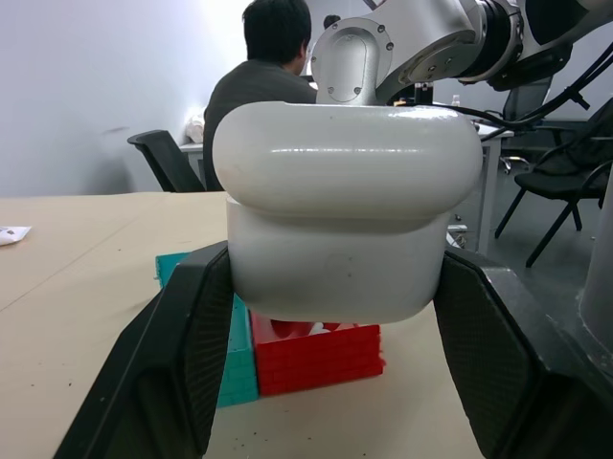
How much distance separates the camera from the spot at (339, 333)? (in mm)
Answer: Roughly 218 mm from the viewpoint.
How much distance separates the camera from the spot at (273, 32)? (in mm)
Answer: Roughly 950 mm from the viewpoint.
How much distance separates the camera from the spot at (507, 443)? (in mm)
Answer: Roughly 64 mm from the viewpoint.
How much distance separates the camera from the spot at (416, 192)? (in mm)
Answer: Roughly 72 mm from the viewpoint.
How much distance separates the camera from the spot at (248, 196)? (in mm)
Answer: Roughly 76 mm from the viewpoint.
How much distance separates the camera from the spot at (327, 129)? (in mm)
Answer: Roughly 74 mm from the viewpoint.
